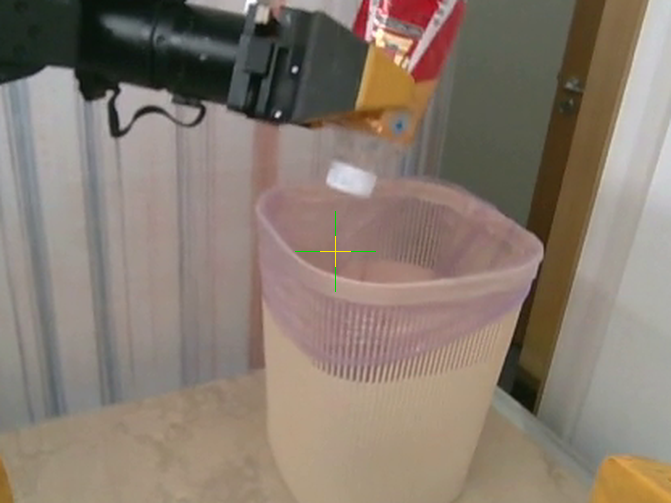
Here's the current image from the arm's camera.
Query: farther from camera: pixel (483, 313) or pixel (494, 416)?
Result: pixel (494, 416)
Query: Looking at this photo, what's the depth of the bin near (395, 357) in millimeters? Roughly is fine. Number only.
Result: 552
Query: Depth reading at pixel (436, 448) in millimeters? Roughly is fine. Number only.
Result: 632
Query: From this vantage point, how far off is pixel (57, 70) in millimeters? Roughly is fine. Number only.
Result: 675
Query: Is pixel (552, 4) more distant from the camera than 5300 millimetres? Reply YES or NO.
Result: NO
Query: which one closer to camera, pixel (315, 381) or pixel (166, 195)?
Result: pixel (315, 381)
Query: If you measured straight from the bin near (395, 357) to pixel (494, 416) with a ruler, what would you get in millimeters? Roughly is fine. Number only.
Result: 360
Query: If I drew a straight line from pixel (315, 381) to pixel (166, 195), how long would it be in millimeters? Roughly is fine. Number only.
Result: 351
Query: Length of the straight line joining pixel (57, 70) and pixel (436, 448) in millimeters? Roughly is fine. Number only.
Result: 565
